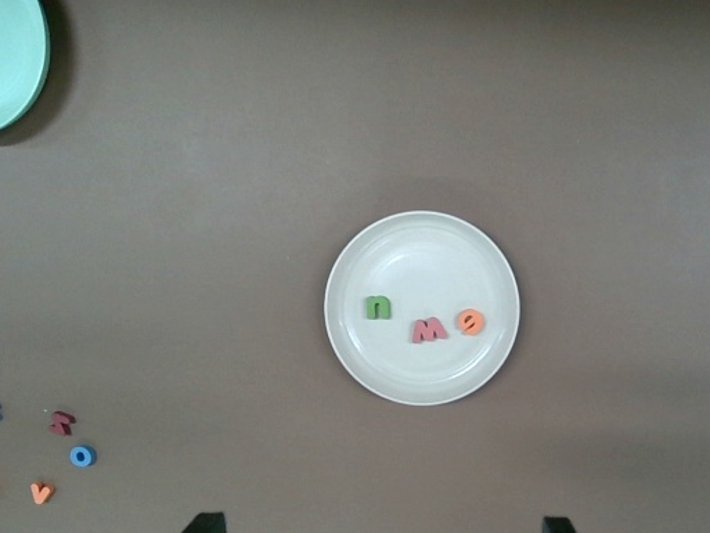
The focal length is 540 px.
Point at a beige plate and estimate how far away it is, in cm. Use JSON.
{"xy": [421, 254], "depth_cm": 55.3}
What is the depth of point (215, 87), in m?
0.544
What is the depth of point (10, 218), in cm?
58.0
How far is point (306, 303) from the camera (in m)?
0.574
